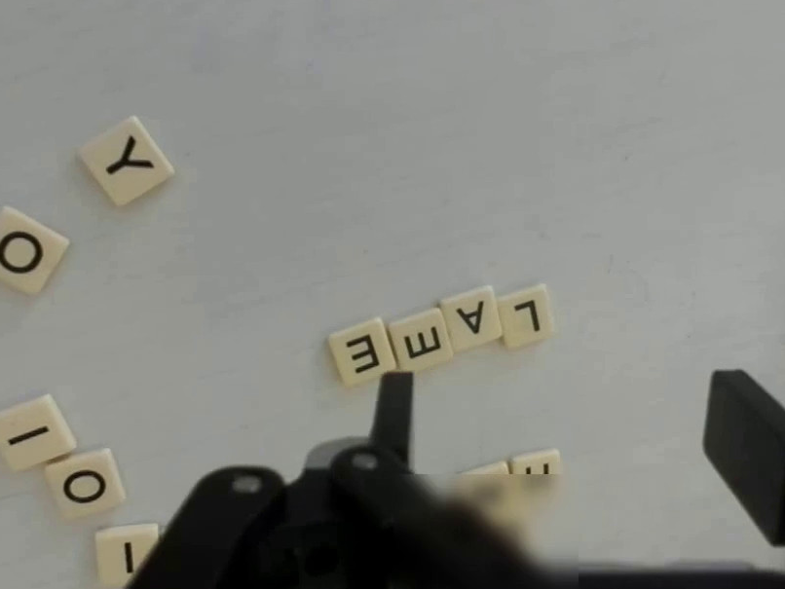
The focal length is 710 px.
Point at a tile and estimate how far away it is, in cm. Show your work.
Pixel: (21, 250)
Edges: (3, 282), (37, 222)
Apparent size = sqrt((37 - 3)^2 + (282 - 222)^2) = 69 px
Physical size: about 1.9 cm
Depth = focal length * physical size / apparent size = 710 * 1.9 / 69 = 19.6 cm
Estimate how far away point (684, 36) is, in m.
0.241
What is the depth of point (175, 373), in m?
0.220
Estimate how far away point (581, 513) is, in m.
0.279
